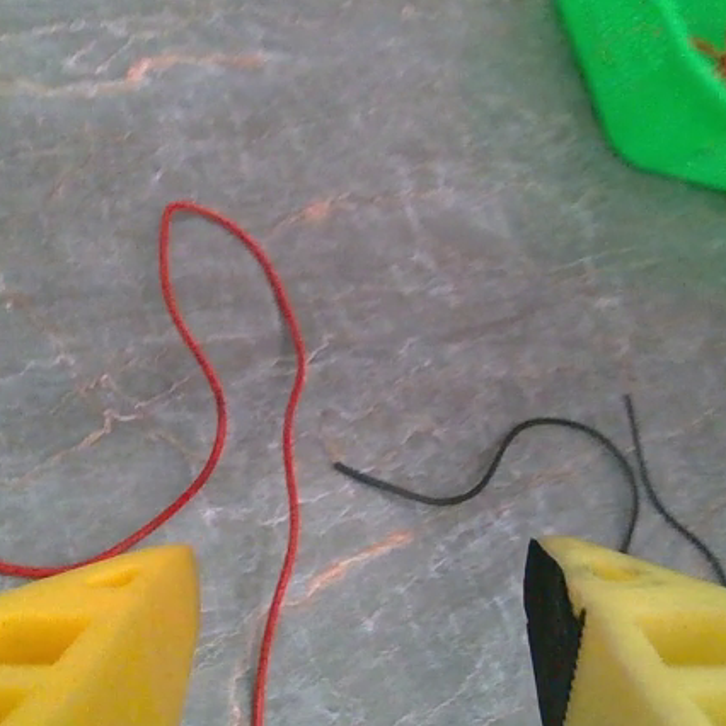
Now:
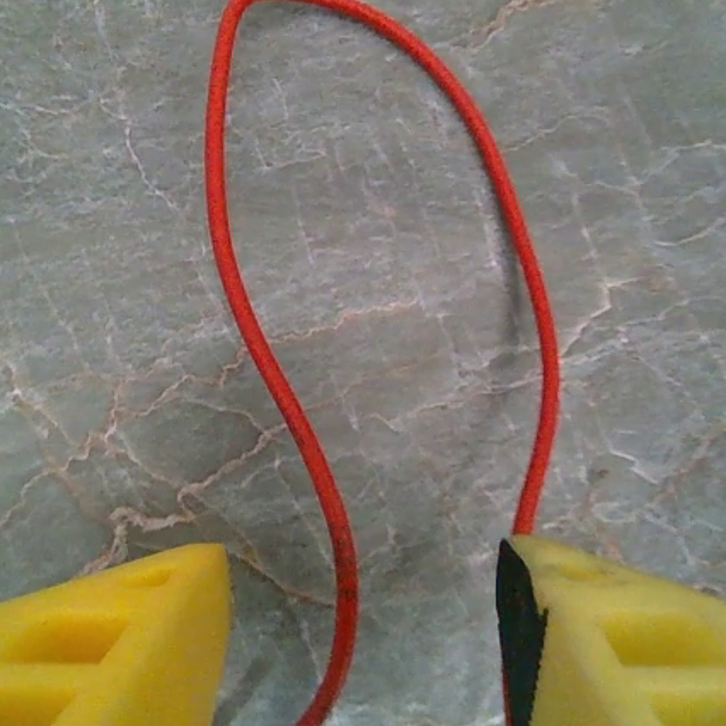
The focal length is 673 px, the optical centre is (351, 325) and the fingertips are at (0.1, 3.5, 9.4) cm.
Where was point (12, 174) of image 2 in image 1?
[64, 266]
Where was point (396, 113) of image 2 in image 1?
[232, 259]
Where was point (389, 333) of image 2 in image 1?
[230, 347]
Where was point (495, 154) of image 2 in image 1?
[276, 279]
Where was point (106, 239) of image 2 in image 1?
[106, 296]
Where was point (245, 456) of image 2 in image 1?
[166, 393]
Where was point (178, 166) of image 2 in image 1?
[138, 270]
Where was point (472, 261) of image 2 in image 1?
[267, 322]
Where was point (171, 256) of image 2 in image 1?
[134, 306]
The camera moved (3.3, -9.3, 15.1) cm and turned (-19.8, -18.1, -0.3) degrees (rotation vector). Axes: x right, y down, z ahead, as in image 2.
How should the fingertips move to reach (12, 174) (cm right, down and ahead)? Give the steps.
In image 1: (64, 266)
Lens distortion: small
Without the rotation = (64, 266) rotated by (19.8, 18.1, 0.3) degrees = (280, 27)
Disparity in x = 280 - 12 = 268 px
Pixels from centre = 280 - 351 = -71 px
Depth = (focal length * move right - pixels from centre * move ahead) / disparity = (673 * 3.3 - (-71) * 15.1) / 268 = (2220.9 - (-1072.1)) / 268 = 3293 / 268 = 12.3 cm
Right of the camera = (x - centre x) * depth / focal length = (12 - 351) * 12.3 / 673 = -6.2 cm
Down from the camera = (y - centre y) * depth / focal length = (174 - 325) * 12.3 / 673 = -2.8 cm
Offset = (right, down, depth) - fingertips = (-6.2, -2.8, 12.3) - (0.1, 3.5, 9.4) = (-6.3, -6.3, 2.9) cm
Between the fingers? no
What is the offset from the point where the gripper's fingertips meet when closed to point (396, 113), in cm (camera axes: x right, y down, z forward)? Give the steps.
In image 1: (232, 259)
Lens distortion: small
Without the rotation = (232, 259) rotated by (19.8, 18.1, 0.3) degrees = (449, 4)
Disparity in y = 4 - 113 = -109 px
Pixels from centre = 4 - 325 = -321 px
Depth = (focal length * move down - pixels from centre * move ahead) / disparity = (673 * (-9.3) - (-321) * 15.1) / (-109) = (-6258.9 - (-4847.1)) / (-109) = -1411.8 / (-109) = 13.0 cm
Right of the camera = (x - centre x) * depth / focal length = (396 - 351) * 13.0 / 673 = 0.9 cm
Down from the camera = (y - centre y) * depth / focal length = (113 - 325) * 13.0 / 673 = -4.1 cm
Offset = (right, down, depth) - fingertips = (0.9, -4.1, 13.0) - (0.1, 3.5, 9.4) = (0.8, -7.6, 3.6) cm
Between the fingers? no
